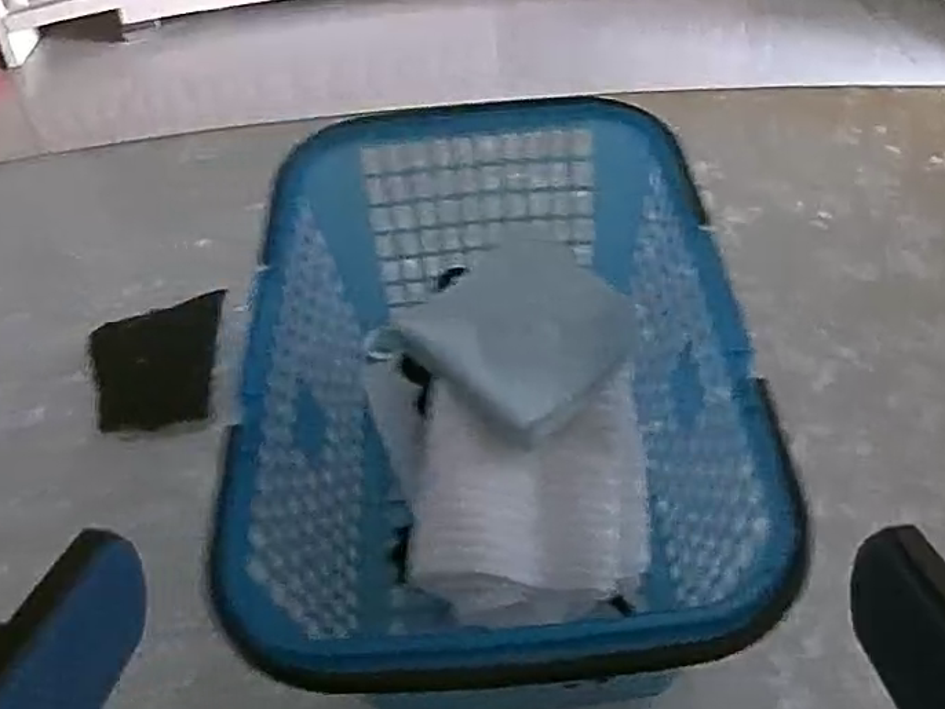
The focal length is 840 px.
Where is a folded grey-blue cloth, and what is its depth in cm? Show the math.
Location: (509, 346)
Opposite edges: (455, 277), (596, 393)
Apparent size = √((596 − 455)² + (393 − 277)²) = 183 px
Real size ≈ 6.7 cm
Depth = focal length × real size / apparent size = 840 × 6.7 / 183 = 30.8 cm
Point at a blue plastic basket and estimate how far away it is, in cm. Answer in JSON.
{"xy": [495, 119], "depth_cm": 37.2}
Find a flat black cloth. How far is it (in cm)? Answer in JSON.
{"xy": [159, 365], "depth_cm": 43.8}
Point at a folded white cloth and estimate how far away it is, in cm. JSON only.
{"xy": [524, 510], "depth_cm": 27.6}
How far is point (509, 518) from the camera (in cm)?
27.2
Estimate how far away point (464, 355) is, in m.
0.29
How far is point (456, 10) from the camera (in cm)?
159.0
